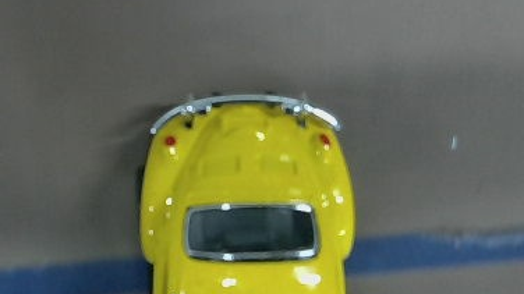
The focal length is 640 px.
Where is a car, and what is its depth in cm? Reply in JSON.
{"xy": [247, 195], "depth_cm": 13.6}
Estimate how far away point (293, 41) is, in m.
0.158
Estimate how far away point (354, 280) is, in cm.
17.6
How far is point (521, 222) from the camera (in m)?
0.173
